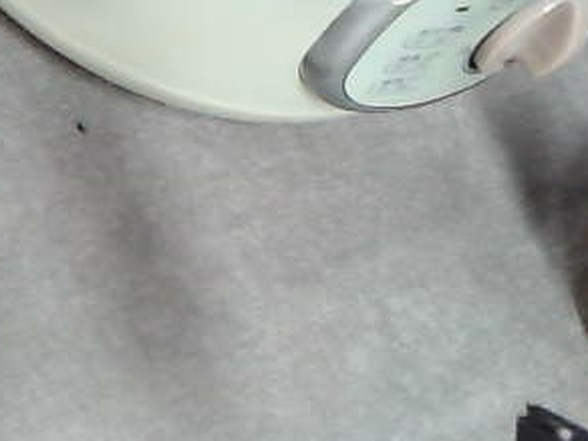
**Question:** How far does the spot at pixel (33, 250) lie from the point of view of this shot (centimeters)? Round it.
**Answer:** around 28 centimeters

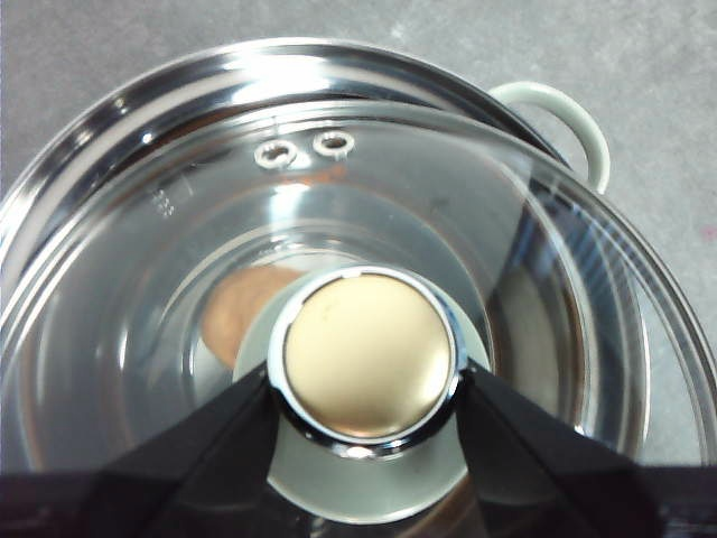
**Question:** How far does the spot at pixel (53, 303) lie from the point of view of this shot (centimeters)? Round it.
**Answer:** around 16 centimeters

